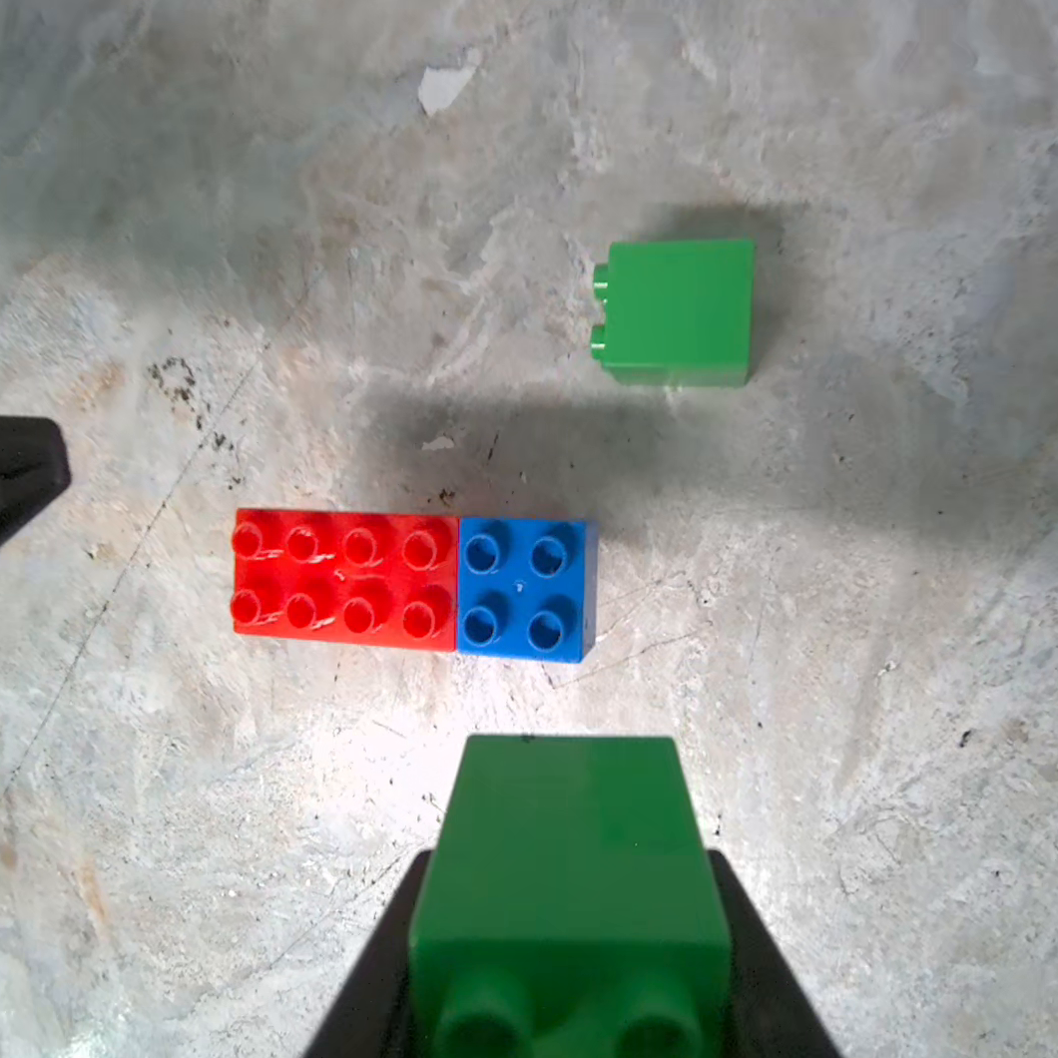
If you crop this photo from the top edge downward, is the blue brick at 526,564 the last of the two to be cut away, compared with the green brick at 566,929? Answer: No
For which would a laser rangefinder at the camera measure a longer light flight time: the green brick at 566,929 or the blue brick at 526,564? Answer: The blue brick
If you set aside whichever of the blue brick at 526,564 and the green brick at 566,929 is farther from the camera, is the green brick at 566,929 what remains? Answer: Yes
